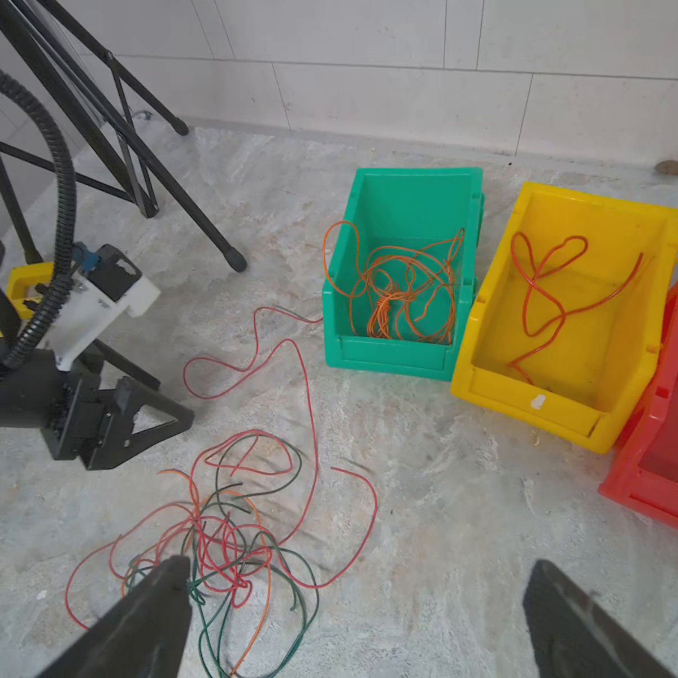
[request] How far must the fingertips go to be at the yellow plastic bin seen at x=590, y=375?
Options: 66 centimetres | 31 centimetres
[reply] 31 centimetres
